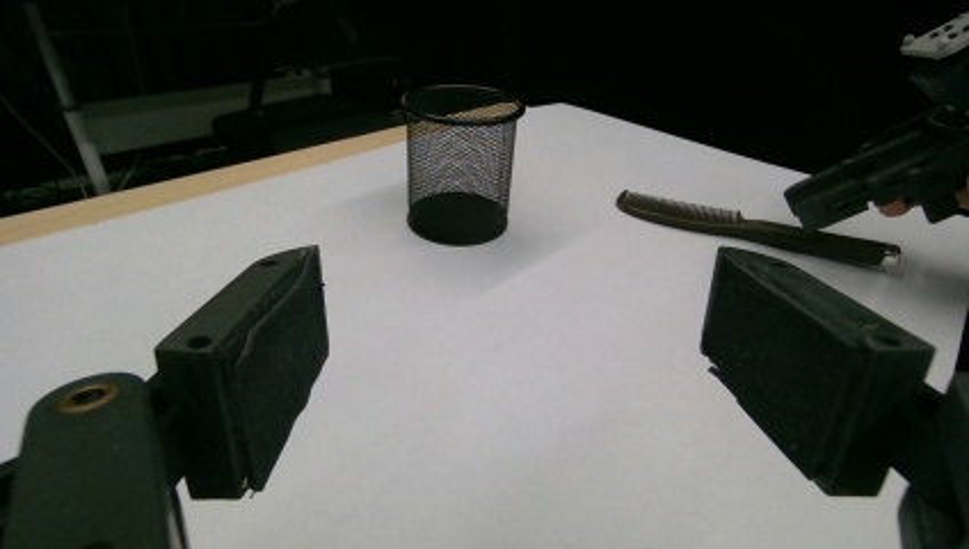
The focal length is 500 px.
I'd like to know the width of the cup.
A grasp on the cup requires a jaw opening of about 0.075 m.

From the image, estimate how long the cup really is.
Physically, the cup is about 0.126 m in length.

